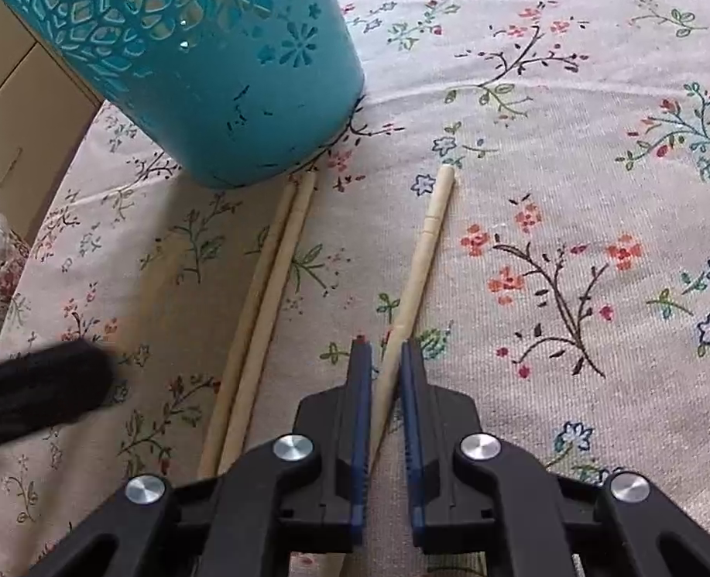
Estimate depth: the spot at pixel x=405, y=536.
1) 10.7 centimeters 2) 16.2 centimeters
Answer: 1
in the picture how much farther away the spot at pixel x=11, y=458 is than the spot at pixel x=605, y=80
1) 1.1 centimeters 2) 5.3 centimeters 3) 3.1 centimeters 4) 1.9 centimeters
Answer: 3
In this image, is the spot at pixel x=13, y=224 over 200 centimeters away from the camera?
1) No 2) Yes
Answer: 1
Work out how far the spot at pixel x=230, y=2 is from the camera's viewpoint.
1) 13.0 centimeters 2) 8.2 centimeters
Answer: 1
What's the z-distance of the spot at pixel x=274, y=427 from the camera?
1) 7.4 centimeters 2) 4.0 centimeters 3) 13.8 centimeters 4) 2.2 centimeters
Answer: 3
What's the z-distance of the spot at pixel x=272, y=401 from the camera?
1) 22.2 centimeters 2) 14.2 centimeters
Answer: 2
